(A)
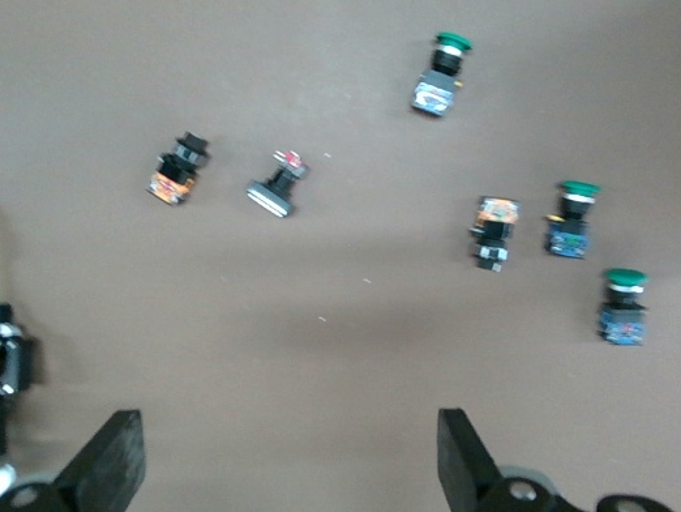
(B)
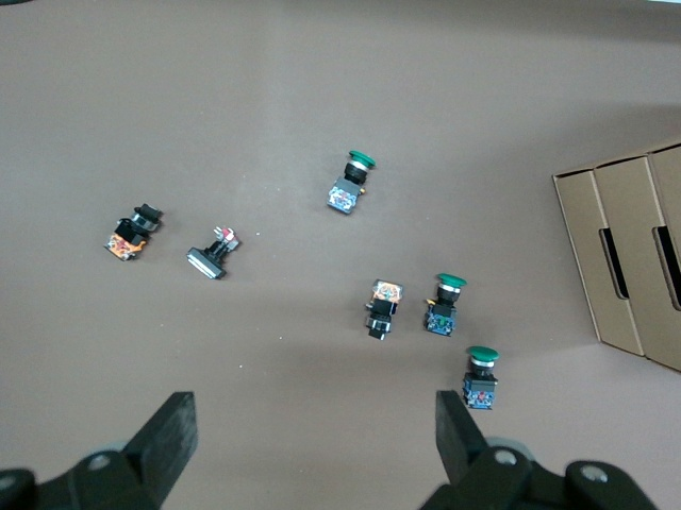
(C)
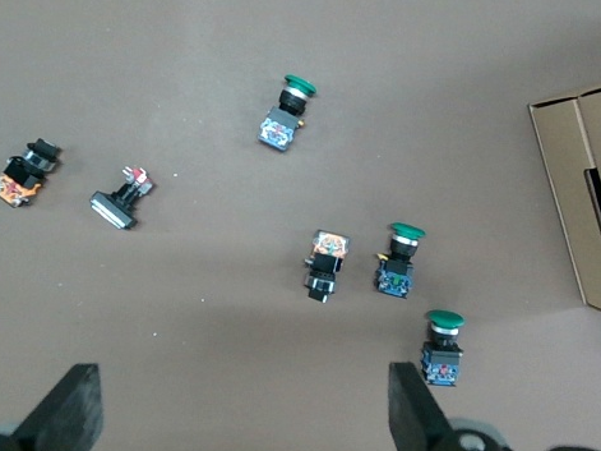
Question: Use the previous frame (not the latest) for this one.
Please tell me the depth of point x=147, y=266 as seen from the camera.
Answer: 55.5 cm

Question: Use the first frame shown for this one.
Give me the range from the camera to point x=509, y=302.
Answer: 56.8 cm

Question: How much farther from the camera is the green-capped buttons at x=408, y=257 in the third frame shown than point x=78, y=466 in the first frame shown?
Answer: 43.4 cm

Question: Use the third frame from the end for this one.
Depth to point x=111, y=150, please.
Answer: 54.6 cm

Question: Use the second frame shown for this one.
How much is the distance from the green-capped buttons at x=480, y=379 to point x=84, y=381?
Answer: 53.8 cm

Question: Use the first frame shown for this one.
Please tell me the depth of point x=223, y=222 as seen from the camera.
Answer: 55.9 cm

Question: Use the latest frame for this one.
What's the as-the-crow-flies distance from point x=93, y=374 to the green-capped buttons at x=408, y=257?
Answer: 44.3 cm

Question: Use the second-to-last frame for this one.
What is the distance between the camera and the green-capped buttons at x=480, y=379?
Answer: 54.4 cm

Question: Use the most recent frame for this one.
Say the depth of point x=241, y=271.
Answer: 56.2 cm

